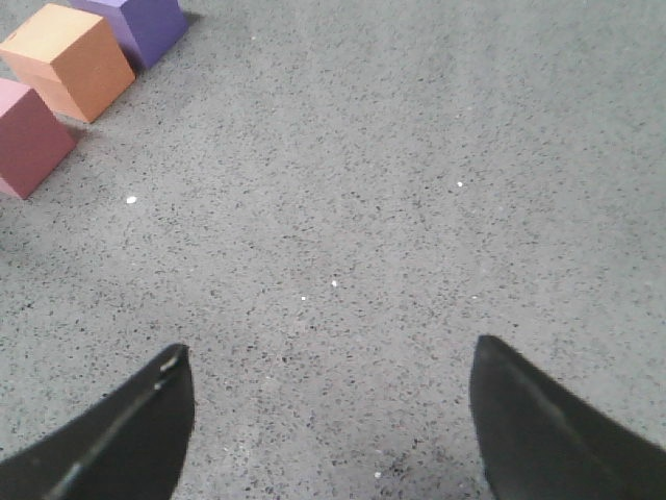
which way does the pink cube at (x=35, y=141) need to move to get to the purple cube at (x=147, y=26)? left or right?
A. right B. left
A
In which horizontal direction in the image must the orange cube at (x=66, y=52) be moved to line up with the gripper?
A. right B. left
A
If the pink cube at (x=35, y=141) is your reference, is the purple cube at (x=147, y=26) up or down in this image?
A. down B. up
B
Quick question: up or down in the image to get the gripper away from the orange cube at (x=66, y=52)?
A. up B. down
B
